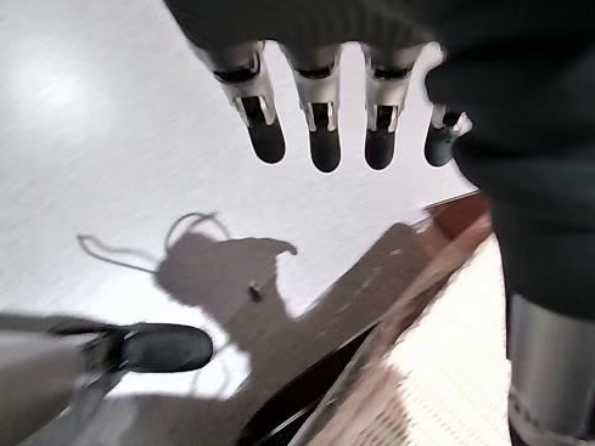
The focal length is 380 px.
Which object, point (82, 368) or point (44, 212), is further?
point (44, 212)

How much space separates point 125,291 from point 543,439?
1.719 ft

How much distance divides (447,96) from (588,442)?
0.235ft

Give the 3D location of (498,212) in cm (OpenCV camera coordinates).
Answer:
(3.5, -0.2, 6.4)

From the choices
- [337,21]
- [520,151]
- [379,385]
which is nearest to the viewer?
[520,151]

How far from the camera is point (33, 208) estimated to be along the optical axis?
51.5cm

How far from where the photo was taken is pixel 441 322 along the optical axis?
0.221 metres

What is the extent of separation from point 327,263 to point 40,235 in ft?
1.230

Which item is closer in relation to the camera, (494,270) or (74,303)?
(494,270)

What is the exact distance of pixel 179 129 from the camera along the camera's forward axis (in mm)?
583

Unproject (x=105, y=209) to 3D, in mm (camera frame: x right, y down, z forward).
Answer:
(-249, -15, 534)

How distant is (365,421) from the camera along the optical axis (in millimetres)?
195

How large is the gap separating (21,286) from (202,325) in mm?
213

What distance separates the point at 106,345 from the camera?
1.380 feet

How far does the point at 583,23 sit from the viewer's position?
0.045 metres

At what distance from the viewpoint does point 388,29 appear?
0.260ft

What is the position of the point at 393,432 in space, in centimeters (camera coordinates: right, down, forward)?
(6.2, 13.5, 23.0)

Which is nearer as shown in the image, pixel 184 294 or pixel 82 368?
pixel 82 368

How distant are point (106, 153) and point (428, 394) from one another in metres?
0.504

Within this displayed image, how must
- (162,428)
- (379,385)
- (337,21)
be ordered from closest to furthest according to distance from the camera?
(337,21) → (379,385) → (162,428)

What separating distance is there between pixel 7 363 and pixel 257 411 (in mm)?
336

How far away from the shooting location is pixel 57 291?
19.58 inches

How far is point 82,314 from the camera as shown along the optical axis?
1.632 feet
